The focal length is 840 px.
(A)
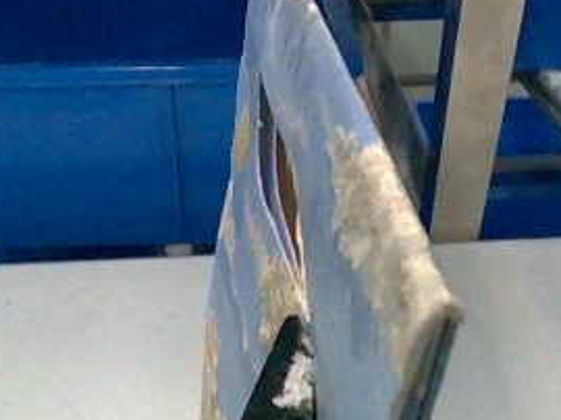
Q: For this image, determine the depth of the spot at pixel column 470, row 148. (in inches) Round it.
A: About 22 in
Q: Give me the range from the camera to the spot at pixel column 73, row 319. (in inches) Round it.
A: About 23 in
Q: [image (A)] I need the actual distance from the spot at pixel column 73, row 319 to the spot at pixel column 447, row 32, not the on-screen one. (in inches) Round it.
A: About 13 in
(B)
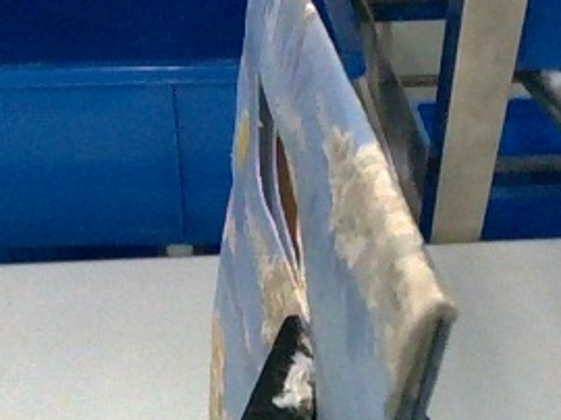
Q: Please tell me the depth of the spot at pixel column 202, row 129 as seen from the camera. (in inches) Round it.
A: About 25 in
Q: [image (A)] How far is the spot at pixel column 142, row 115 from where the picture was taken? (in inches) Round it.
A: About 25 in
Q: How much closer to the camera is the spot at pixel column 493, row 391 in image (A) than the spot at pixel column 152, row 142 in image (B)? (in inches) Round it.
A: 4 in
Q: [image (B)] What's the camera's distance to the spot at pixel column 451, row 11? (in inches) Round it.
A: About 21 in
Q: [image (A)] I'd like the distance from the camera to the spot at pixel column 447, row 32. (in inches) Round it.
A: About 21 in
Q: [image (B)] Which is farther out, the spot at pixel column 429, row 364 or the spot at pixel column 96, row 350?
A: The spot at pixel column 96, row 350
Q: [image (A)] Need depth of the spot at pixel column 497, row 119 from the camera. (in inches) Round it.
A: About 22 in
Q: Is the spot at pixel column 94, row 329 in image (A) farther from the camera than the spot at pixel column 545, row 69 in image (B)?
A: No
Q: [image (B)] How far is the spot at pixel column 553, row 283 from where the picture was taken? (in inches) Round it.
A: About 24 in
